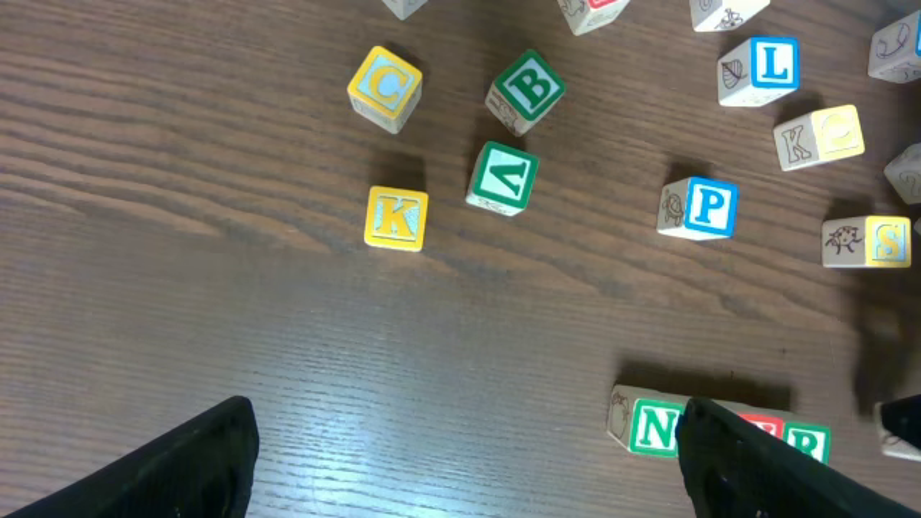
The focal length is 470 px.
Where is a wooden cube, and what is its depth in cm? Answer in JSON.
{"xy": [759, 69], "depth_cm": 26.6}
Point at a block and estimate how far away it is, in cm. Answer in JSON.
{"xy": [384, 87], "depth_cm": 24.3}
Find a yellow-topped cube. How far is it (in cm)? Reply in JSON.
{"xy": [397, 206], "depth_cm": 24.1}
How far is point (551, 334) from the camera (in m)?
0.28
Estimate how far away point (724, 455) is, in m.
0.08
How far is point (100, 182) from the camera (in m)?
0.25
